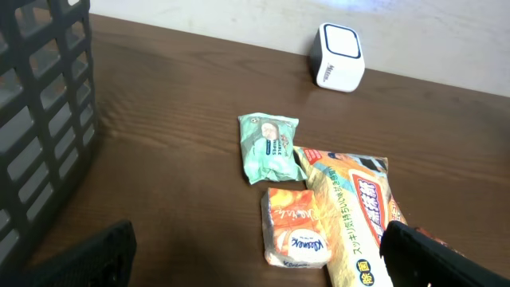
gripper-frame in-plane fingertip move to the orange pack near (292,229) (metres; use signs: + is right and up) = +0.03, -0.10
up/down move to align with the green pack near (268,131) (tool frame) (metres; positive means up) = -0.05
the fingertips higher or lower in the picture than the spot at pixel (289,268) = higher
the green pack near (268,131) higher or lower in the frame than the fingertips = higher
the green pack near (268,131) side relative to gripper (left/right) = right
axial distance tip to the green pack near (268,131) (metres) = 0.22
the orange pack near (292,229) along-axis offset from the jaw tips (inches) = 4
